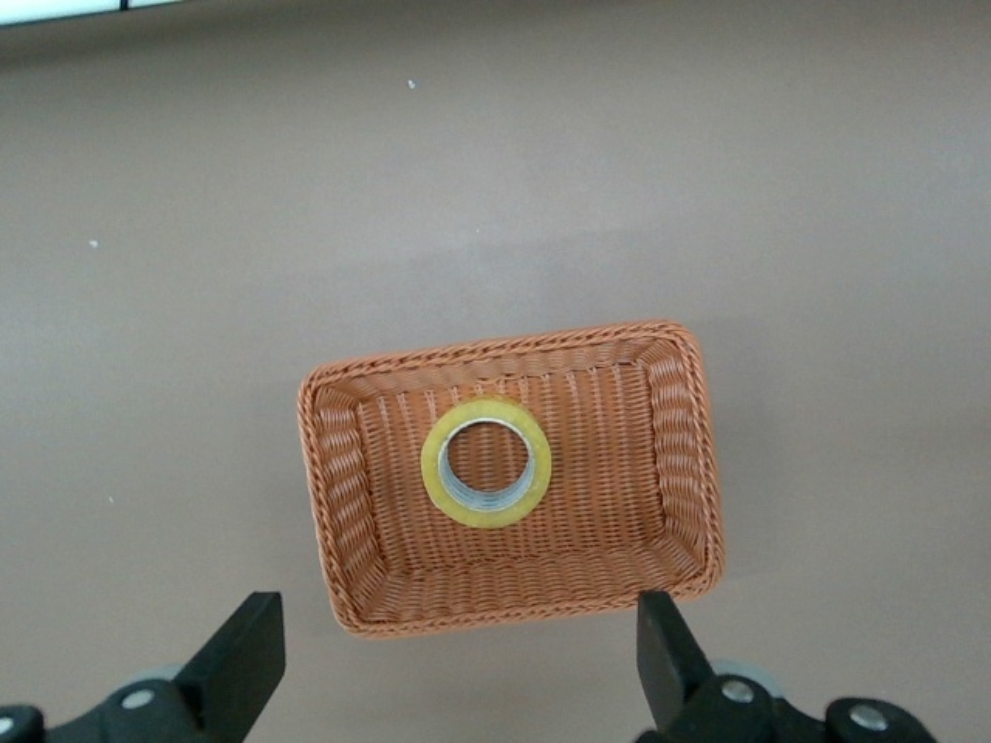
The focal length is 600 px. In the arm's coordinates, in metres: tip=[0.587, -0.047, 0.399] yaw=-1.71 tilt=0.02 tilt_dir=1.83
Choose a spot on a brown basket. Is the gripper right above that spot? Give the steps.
Brown basket: pixel (627, 522)
Going straight down, the gripper lands at: (496, 411)
Gap right in the image ≈ 0.123 m
Gap up in the image ≈ -0.116 m
Image right, in the arm's axes = (cos(yaw), sin(yaw)) = (cos(-1.71), sin(-1.71)) = (-0.139, -0.990)
Image up, in the arm's axes = (-sin(yaw), cos(yaw)) = (0.990, -0.139)
Move = gap right × image right + gap up × image up = 0.123 × (-0.139, -0.990) + (-0.116) × (0.990, -0.139) = (-0.132, -0.106) m
New position = tip + move = (0.587, -0.047) + (-0.132, -0.106) = (0.455, -0.153) m
Distance to move = √((-0.132)² + (-0.106)²) = 0.169 m
Lined up (within 0.02 m)? 0.169 ≥ 0.02, so no
